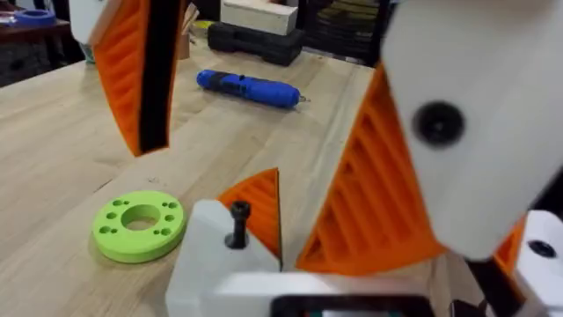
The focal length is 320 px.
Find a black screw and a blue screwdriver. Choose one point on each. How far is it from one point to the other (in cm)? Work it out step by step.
Black screw: pixel (237, 224), depth ≈ 15.8 cm
Blue screwdriver: pixel (246, 88), depth ≈ 62.1 cm
Gap across the image ≈ 17.8 cm
Depth gap = 62.1 - 15.8 = 46.3 cm
Total distance = √(gap across the image² + depth gap²) = √(17.8² + 46.3²) = 49.6 cm
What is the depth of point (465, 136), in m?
0.080
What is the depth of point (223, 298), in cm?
12.8
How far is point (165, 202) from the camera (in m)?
0.351
